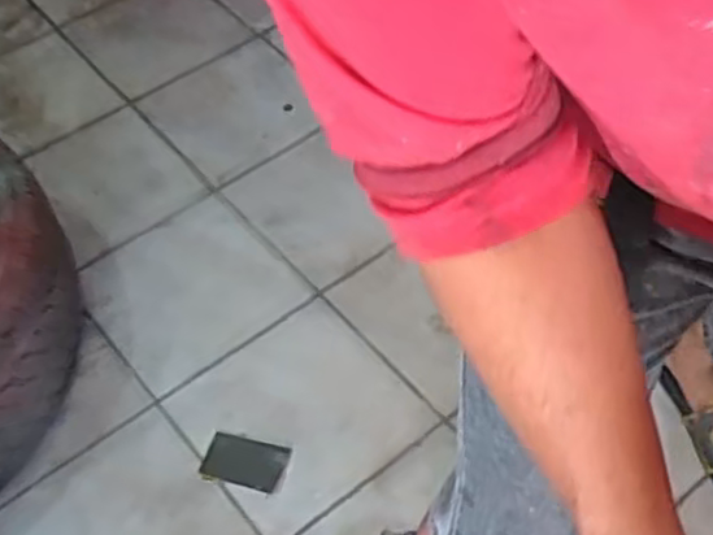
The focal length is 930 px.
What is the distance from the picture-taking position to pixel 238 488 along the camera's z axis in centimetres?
128.3

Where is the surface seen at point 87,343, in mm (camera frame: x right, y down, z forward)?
(-407, 115, 1437)

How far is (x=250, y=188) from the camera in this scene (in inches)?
64.07

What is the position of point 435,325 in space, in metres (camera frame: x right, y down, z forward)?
(0.122, 0.089, 1.434)

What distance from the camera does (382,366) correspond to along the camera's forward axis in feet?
4.588

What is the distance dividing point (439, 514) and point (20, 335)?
717 millimetres

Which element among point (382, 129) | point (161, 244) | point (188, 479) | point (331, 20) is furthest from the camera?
point (161, 244)

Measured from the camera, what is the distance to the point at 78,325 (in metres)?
1.429

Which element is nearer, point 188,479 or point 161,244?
point 188,479

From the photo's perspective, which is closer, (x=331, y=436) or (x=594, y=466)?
(x=594, y=466)

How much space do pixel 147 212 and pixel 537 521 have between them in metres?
1.135

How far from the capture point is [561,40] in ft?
1.153

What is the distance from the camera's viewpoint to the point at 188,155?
1735 millimetres

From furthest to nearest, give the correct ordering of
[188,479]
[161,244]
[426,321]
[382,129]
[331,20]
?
1. [161,244]
2. [426,321]
3. [188,479]
4. [382,129]
5. [331,20]

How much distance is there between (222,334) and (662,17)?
1192 mm

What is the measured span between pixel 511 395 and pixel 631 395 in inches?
2.13

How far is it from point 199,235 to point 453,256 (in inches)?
47.05

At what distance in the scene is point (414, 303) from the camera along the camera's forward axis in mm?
1455

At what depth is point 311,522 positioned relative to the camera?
1.256m

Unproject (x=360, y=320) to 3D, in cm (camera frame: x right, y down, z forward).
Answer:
(0.6, 8.2, 144.9)

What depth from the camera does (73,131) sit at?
5.817 feet

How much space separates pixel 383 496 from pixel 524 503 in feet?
2.089
